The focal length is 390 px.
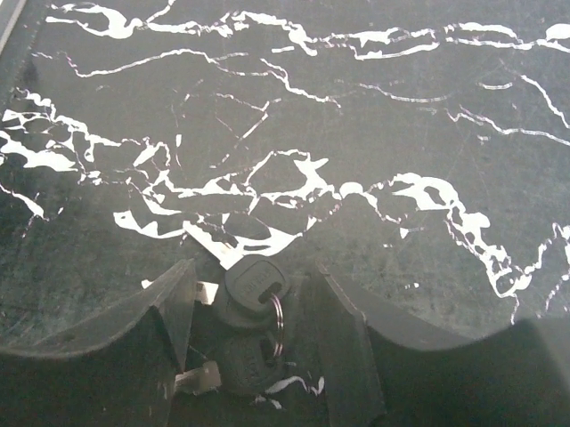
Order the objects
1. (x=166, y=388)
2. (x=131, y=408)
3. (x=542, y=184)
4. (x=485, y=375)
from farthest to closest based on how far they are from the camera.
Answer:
(x=542, y=184) → (x=166, y=388) → (x=131, y=408) → (x=485, y=375)

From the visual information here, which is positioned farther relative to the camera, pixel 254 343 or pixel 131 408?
pixel 254 343

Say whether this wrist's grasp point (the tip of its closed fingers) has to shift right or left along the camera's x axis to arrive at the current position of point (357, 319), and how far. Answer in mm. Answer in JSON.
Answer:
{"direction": "right", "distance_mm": 34}

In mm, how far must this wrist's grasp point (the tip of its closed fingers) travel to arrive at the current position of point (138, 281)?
43

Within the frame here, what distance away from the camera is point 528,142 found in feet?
0.598

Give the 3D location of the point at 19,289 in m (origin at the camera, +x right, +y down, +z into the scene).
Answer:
(-0.109, 0.031, 0.150)

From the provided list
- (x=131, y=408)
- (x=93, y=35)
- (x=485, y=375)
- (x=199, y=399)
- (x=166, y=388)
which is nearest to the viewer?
(x=485, y=375)

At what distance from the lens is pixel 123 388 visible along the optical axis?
0.205 ft

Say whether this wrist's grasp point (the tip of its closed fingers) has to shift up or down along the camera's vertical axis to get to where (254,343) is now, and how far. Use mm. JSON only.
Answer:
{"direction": "down", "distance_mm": 29}

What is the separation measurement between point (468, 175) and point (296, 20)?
0.121 m

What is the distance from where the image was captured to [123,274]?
15.3 centimetres

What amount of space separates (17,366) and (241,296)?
0.105m

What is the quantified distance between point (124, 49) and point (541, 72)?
0.698ft

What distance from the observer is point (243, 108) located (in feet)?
0.612

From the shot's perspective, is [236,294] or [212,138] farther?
[212,138]

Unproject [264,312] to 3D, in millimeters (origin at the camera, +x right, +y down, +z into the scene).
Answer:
(-8, 37, 143)

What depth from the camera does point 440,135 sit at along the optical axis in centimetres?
18.3

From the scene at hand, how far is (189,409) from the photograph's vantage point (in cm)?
13.5

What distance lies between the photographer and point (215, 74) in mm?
195

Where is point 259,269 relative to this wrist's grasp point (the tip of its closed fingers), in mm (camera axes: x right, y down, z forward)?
(8, 3, 3)

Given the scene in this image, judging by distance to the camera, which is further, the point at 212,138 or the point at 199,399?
the point at 212,138

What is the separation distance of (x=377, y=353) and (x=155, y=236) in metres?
0.118

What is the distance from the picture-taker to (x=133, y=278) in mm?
153

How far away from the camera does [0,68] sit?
0.199m

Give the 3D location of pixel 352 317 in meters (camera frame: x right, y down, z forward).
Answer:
(0.015, 0.023, 0.086)

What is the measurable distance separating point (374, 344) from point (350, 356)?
0.66 inches

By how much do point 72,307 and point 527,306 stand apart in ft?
0.584
